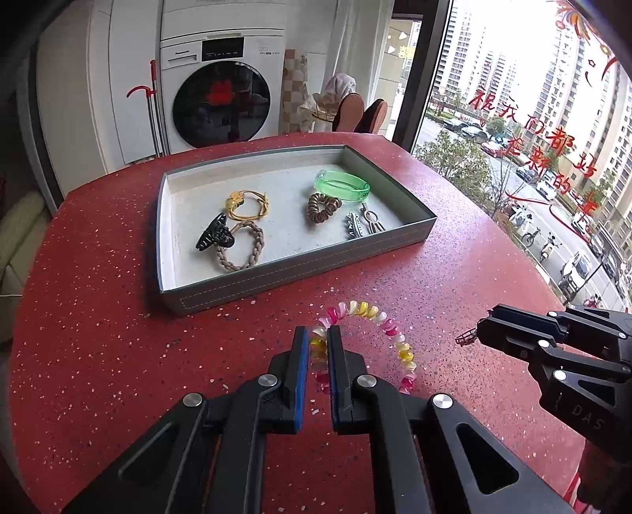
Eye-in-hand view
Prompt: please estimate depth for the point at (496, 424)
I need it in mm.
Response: approximately 139 mm

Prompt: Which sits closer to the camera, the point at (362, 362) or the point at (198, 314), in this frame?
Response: the point at (362, 362)

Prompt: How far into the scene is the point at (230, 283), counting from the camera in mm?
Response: approximately 176 mm

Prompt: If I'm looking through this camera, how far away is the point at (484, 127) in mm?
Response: approximately 676 mm

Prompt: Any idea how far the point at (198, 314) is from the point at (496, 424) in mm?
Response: approximately 279 mm

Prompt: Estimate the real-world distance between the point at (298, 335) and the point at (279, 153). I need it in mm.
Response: approximately 302 mm

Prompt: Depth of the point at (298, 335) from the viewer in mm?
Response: approximately 109 mm

